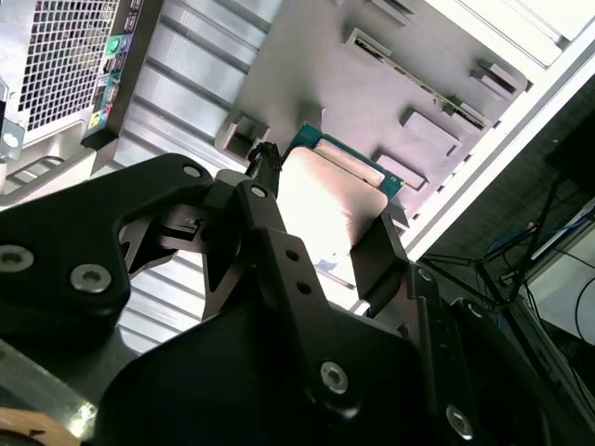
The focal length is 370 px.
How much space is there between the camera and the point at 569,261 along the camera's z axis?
1228mm

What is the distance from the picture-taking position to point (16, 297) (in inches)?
2.17

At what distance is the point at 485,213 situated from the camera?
1.309 meters

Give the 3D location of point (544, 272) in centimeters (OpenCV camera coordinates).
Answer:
(85.4, 18.2, 125.6)

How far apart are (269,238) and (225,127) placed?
29.5 centimetres

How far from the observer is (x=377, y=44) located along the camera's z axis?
29.7 centimetres

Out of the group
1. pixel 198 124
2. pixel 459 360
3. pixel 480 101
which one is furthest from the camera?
pixel 198 124

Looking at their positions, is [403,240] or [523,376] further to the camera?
[403,240]

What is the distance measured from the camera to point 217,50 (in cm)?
33.0

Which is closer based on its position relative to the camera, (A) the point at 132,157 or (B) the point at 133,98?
(B) the point at 133,98

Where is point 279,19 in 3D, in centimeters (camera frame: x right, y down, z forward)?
(-1.4, -17.0, 31.0)

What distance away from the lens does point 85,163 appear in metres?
0.316

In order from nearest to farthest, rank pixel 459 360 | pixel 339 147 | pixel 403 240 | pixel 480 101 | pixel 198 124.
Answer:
pixel 459 360 < pixel 339 147 < pixel 480 101 < pixel 198 124 < pixel 403 240

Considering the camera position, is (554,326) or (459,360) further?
(554,326)

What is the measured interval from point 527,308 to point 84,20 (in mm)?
1209

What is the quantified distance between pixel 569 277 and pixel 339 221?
1.462 meters

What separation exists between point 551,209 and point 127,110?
139.8 cm

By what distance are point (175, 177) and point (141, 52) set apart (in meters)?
0.276

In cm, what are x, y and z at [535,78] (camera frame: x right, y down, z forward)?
(21.3, -12.6, 32.4)

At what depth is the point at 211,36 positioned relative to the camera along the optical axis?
1.064 feet

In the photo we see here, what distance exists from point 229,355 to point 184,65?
1.085 ft

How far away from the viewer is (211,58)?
333 millimetres

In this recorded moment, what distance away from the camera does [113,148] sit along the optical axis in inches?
14.19
